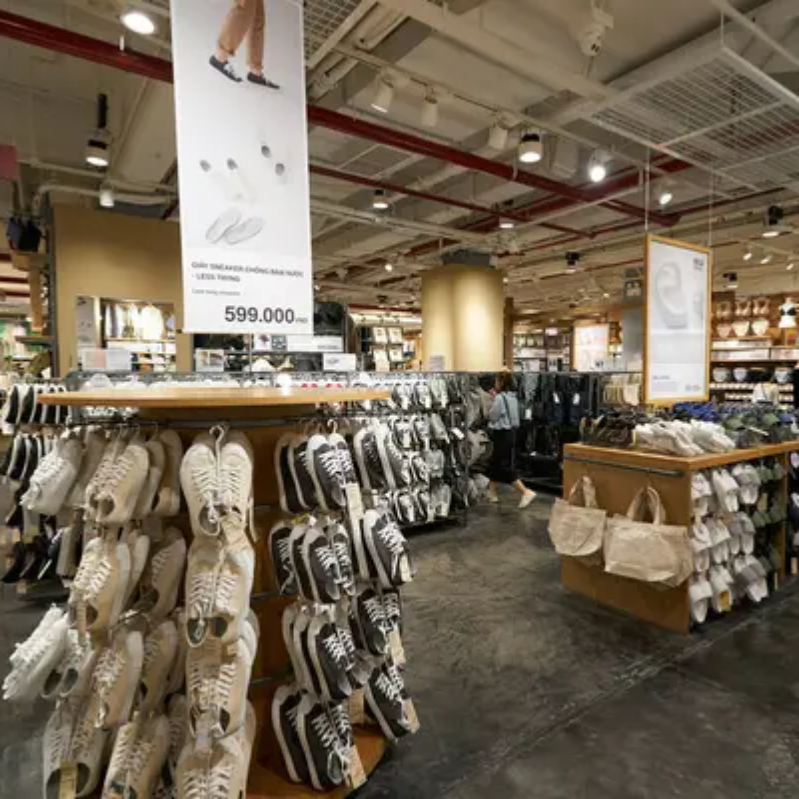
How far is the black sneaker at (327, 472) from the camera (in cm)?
182.1
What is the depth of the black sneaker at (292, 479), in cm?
186.5
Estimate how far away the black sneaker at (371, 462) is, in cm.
207.2
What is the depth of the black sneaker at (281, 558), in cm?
182.9
